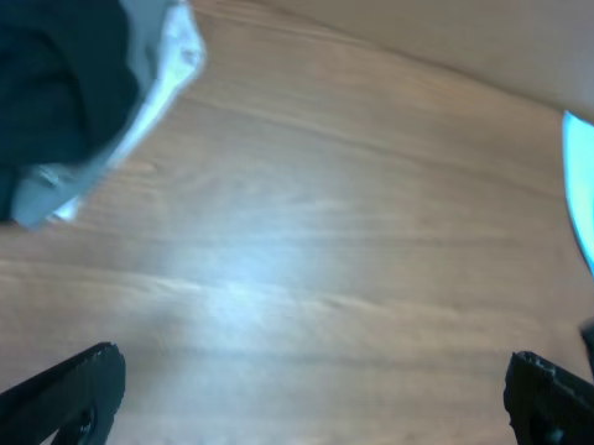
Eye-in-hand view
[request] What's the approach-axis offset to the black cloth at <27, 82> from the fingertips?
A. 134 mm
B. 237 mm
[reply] B.
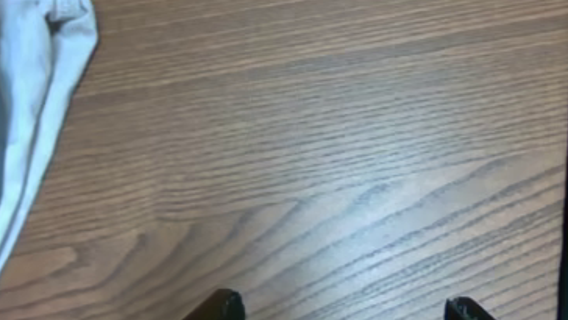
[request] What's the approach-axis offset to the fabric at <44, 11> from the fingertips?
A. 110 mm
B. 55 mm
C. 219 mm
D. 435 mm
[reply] C.
